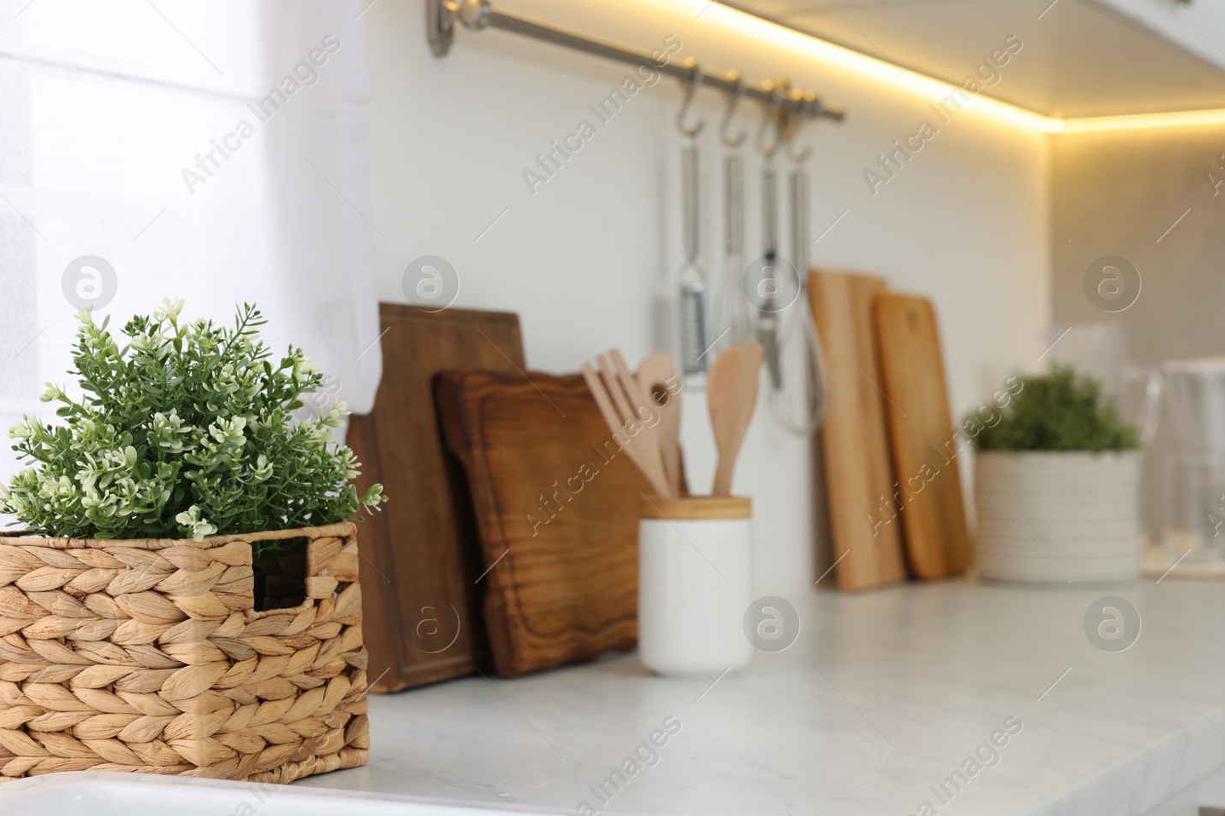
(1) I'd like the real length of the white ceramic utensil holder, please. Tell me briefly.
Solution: 0.16 metres or so.
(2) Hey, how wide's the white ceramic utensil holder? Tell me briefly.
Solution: Just about 0.10 metres.
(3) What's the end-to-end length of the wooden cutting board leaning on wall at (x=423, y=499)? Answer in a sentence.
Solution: It's about 0.33 metres long.
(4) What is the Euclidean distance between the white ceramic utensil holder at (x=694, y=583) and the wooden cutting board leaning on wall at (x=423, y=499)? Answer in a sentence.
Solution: They're about 0.25 metres apart.
